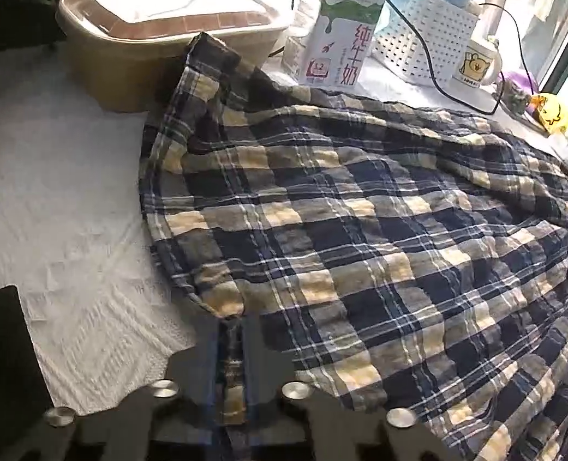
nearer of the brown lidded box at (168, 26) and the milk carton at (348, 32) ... brown lidded box
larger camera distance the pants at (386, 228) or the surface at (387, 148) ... surface at (387, 148)
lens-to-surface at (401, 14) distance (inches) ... 11.4
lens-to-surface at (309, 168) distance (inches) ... 7.6
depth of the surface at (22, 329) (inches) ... 3.7
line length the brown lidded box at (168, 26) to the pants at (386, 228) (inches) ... 6.9
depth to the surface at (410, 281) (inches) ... 6.4
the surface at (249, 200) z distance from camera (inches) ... 6.6
